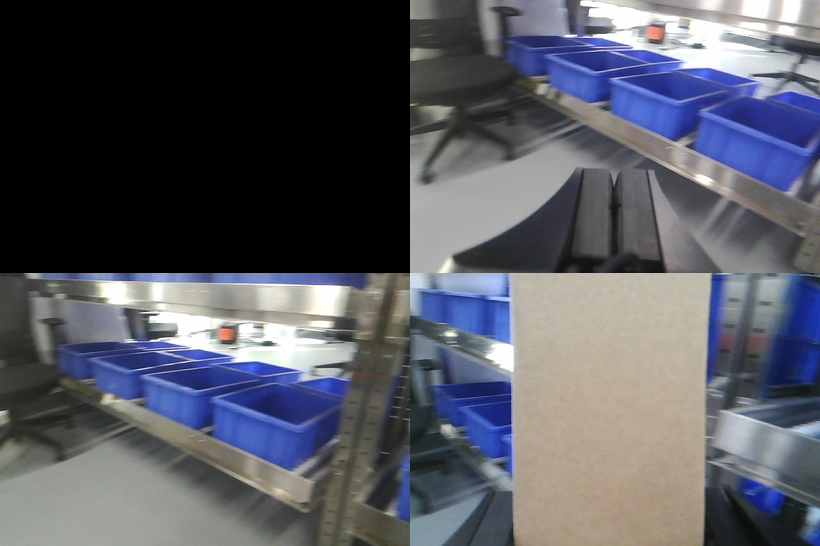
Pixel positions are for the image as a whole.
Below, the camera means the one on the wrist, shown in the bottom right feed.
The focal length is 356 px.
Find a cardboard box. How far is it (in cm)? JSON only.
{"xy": [612, 420], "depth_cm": 8.7}
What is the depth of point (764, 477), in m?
0.569
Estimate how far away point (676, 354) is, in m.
0.087
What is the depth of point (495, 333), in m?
1.196
